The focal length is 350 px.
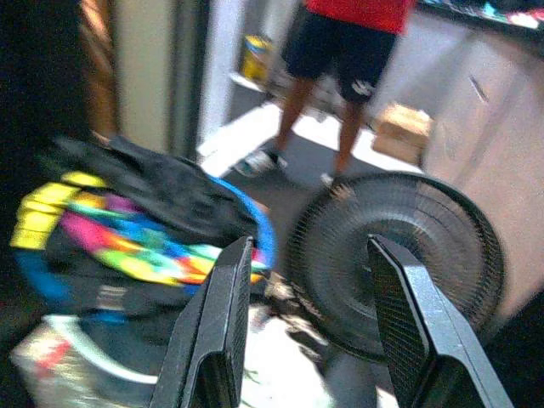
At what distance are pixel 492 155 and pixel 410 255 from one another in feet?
3.623

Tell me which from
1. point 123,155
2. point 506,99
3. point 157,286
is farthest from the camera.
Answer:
point 506,99

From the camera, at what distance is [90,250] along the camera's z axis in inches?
14.90

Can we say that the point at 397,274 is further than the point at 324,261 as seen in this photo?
No

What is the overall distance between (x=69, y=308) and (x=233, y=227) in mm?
223

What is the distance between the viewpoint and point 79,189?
0.425 m

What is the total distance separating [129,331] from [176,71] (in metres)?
0.992

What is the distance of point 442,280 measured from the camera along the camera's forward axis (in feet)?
1.798

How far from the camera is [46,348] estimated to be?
2.019 ft

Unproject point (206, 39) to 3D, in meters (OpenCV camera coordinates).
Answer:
(-0.216, -0.555, 1.172)

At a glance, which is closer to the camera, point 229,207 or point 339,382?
point 229,207

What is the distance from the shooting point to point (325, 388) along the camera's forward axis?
80.2 centimetres

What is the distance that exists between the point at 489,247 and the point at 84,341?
55.1cm

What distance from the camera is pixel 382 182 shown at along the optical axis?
0.530 metres

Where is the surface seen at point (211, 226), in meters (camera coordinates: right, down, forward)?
(-0.078, 0.033, 0.465)

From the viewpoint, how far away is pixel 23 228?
0.389 meters

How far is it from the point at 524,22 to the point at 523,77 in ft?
0.987

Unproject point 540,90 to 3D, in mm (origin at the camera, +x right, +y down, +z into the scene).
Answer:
(692, -286, 876)

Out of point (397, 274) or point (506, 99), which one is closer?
point (397, 274)

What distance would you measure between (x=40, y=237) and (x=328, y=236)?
40.9 centimetres

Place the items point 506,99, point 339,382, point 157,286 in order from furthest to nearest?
point 506,99 → point 339,382 → point 157,286

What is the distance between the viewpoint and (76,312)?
0.341 meters

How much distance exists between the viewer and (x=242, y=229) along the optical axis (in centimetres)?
49.9
